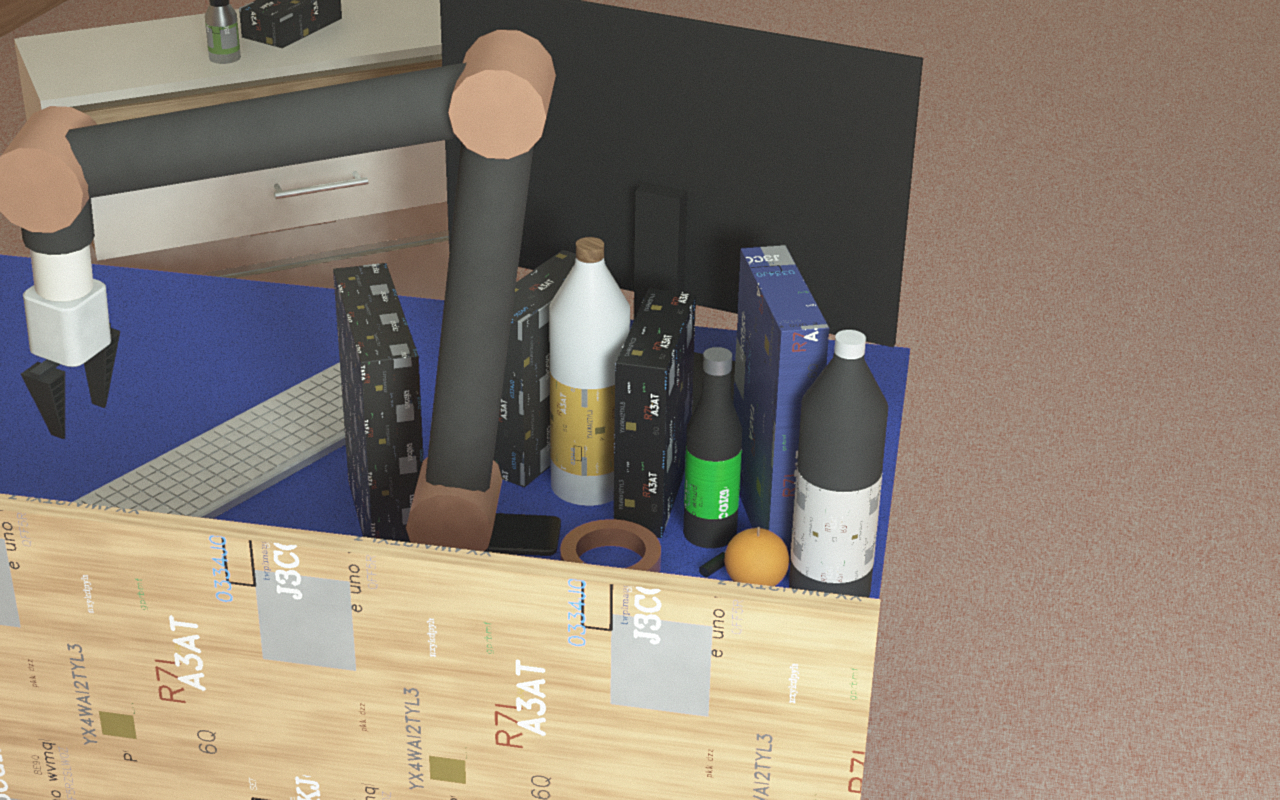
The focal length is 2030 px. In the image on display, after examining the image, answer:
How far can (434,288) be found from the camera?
336.0 centimetres

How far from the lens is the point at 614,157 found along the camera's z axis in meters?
2.37

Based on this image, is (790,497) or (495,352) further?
(790,497)

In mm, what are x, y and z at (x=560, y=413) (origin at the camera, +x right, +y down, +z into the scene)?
(-88, 15, 2250)

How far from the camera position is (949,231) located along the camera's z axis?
4425 millimetres

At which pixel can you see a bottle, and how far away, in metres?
(585, 377), 2.210 metres

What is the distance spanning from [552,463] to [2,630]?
0.82m

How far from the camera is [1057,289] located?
4211 mm

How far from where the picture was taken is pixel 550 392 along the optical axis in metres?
2.26

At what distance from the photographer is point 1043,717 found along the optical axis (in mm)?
3068

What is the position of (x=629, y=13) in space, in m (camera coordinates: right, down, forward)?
(-0.012, -0.433, 2.273)

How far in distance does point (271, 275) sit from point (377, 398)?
4.073ft

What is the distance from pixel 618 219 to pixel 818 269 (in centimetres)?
25.1

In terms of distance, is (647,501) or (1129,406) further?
(1129,406)

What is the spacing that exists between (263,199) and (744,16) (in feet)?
9.15

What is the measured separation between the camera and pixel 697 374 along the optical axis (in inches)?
99.50

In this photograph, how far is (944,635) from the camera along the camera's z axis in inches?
127.25

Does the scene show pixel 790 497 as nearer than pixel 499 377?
No
